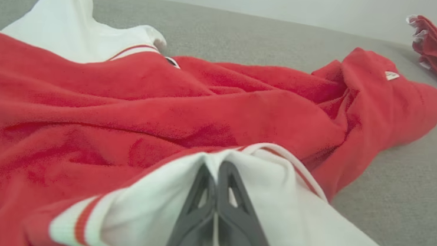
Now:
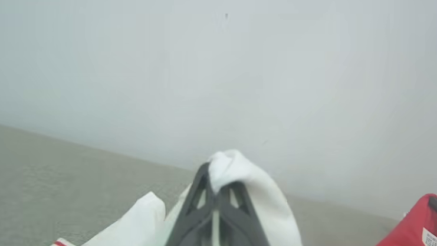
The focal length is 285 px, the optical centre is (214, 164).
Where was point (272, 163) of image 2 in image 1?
out of view
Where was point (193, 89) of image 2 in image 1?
out of view
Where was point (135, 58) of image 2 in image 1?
out of view
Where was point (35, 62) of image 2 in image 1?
out of view
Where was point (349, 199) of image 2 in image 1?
[353, 32]
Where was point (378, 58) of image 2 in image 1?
out of view
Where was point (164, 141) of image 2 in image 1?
out of view
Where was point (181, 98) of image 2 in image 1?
out of view
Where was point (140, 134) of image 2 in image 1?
out of view
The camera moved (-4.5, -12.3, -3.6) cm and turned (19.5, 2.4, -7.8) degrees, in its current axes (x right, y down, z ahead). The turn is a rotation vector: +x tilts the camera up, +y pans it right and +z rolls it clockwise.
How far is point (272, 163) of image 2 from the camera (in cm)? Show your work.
Same point in image 1: out of view, so can't triangulate
Estimated depth ≈ 68.3 cm
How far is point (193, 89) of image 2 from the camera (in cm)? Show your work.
Same point in image 1: out of view, so can't triangulate
Estimated depth ≈ 56.7 cm
